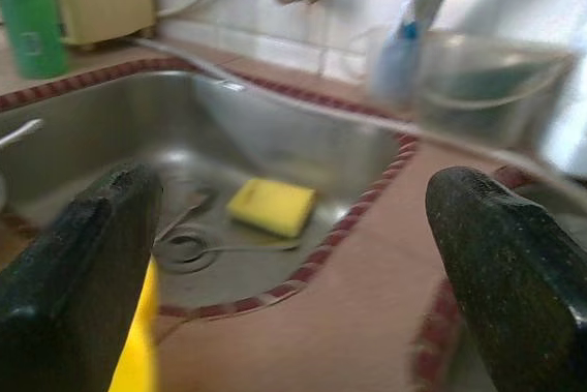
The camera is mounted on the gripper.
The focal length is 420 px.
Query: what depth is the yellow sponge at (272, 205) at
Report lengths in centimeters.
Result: 52.7 cm
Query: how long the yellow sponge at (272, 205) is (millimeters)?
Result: 101 mm
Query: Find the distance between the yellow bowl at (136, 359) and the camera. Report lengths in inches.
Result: 4.9 in
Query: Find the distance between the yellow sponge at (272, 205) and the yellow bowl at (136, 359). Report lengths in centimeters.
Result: 40.5 cm
